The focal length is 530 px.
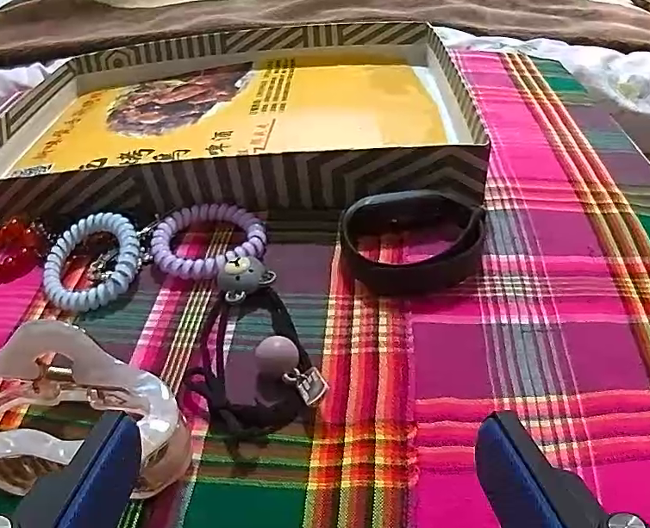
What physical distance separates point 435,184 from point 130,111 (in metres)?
0.253

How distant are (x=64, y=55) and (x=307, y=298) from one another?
680 millimetres

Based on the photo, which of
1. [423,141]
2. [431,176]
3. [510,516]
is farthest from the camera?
[423,141]

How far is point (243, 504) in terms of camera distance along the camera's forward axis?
0.491 feet

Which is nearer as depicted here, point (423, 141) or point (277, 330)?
point (277, 330)

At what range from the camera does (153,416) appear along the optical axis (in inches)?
5.56

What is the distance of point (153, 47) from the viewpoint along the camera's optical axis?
0.430m

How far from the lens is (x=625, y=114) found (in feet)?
1.914

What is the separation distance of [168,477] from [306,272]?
11.1 centimetres

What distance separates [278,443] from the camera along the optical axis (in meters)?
0.166

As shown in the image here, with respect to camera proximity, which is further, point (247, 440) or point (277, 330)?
point (277, 330)

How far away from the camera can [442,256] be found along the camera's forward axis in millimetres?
210

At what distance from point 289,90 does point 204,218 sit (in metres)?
0.165

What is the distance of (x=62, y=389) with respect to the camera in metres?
0.163

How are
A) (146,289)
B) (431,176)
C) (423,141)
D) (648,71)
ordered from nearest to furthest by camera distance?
(146,289)
(431,176)
(423,141)
(648,71)

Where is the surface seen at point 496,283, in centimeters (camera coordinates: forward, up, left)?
(21.9, -0.8, -7.3)

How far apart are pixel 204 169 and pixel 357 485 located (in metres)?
0.163

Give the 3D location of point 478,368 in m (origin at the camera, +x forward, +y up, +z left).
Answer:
(0.185, -0.038, -0.056)

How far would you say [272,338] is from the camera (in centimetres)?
18.6

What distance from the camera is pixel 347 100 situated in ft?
1.192

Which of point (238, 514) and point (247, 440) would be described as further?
point (247, 440)

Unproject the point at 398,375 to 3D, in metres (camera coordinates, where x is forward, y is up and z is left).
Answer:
(0.185, -0.039, -0.026)

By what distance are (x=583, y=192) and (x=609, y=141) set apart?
7.8 centimetres
